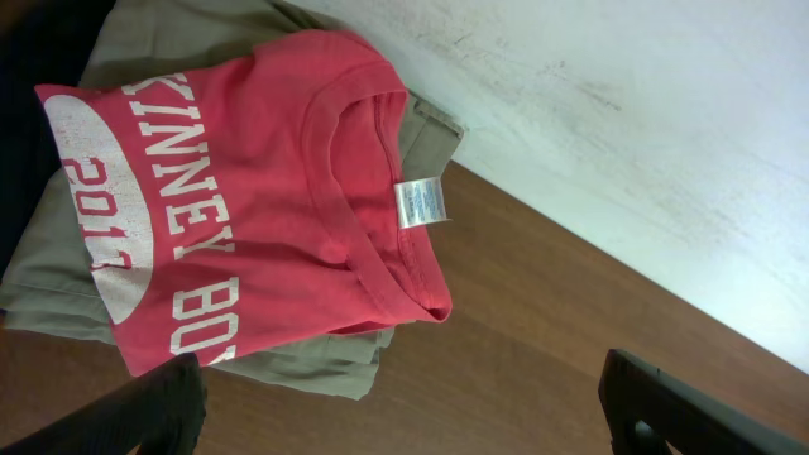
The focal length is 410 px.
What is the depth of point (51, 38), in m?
0.31
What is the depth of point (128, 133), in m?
0.26
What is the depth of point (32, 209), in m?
0.27
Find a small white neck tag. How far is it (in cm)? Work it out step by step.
Pixel: (420, 194)
Endpoints: (416, 181), (423, 223)
Span in the image = √((423 − 416)² + (223 − 181)²) = 43 px
Real span ≈ 3.2 cm
Depth = focal length × real span / span in the image = 410 × 3.2 / 43 = 30.5 cm
